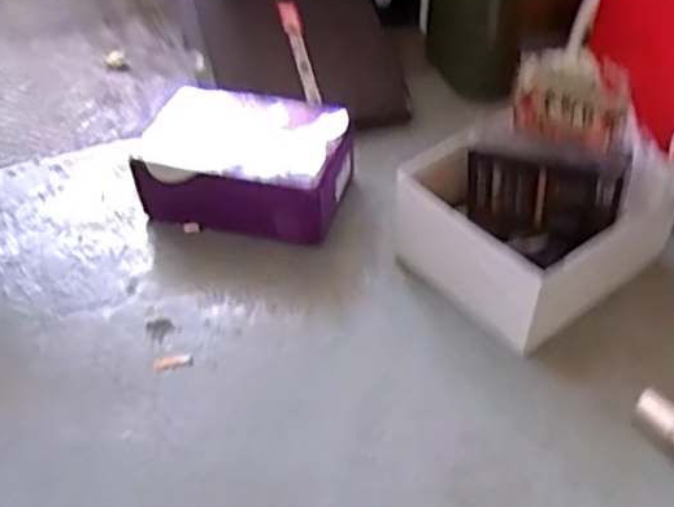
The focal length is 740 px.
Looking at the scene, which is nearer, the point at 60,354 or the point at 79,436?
the point at 79,436

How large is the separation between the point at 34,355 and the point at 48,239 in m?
0.282

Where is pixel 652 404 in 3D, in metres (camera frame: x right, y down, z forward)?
(0.405, 0.194, 0.921)

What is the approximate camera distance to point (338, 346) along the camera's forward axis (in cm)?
107.1

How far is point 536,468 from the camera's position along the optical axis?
925 mm

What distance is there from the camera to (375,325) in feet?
3.581

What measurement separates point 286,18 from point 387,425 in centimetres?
95.4

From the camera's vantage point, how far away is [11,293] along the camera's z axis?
1.174 m

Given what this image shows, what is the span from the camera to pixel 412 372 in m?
1.024

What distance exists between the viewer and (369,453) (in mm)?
945

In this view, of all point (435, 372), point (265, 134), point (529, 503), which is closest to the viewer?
point (529, 503)

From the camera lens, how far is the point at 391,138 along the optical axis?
5.137 ft

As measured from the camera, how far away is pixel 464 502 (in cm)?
90.1

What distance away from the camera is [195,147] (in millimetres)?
1335

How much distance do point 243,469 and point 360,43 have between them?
104.4 centimetres

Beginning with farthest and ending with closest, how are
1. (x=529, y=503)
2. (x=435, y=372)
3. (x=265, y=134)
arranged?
(x=265, y=134) → (x=435, y=372) → (x=529, y=503)

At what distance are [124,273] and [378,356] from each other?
1.492 feet

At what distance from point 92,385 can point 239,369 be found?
200 millimetres

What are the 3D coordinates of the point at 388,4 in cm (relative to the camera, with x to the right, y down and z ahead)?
(12.1, -55.4, 171.9)

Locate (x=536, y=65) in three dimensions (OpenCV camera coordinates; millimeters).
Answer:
(291, -268, 1087)

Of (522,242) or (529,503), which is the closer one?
(529,503)

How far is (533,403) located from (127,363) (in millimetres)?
566

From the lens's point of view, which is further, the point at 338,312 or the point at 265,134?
the point at 265,134
